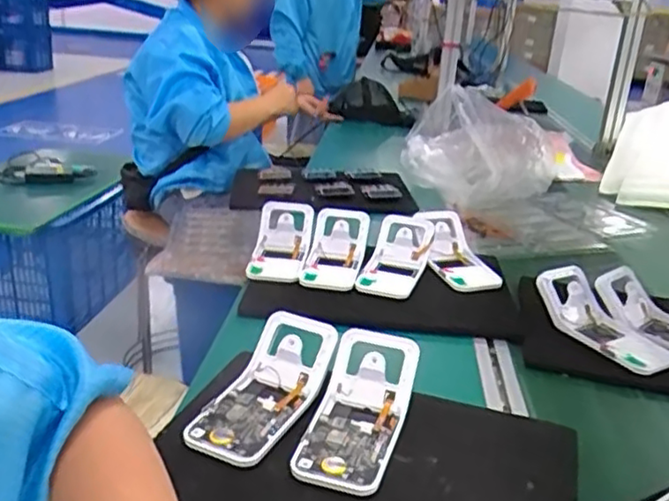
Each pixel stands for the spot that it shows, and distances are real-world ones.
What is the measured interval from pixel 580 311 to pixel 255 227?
717 millimetres

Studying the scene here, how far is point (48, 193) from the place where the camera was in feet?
7.335

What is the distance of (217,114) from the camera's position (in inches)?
55.31

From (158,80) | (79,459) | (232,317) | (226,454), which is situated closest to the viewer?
(79,459)

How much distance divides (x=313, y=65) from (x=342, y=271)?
1.761 meters

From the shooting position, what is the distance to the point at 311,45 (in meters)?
2.443

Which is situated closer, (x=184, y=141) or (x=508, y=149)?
(x=508, y=149)

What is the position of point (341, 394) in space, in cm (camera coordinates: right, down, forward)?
(0.6, 13.5, 61.8)

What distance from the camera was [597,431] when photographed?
68.6cm

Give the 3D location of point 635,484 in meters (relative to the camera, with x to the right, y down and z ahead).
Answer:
(0.298, 0.231, 0.653)

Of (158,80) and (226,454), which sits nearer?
(226,454)

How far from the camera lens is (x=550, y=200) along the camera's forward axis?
126.3 cm

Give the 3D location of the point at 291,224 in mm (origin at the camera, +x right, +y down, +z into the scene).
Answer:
(-62, -38, 960)

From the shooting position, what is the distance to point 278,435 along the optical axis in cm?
56.8

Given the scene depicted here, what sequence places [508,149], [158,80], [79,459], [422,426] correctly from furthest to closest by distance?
[158,80]
[508,149]
[422,426]
[79,459]

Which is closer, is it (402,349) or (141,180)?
(402,349)

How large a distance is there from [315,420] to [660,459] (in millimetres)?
350

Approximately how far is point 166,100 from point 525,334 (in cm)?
93.1

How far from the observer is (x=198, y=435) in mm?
560

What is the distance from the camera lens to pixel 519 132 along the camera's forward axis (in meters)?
1.250

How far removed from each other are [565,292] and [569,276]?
0.81 inches

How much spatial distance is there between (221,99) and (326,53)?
1101mm

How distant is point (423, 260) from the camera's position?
35.94 inches
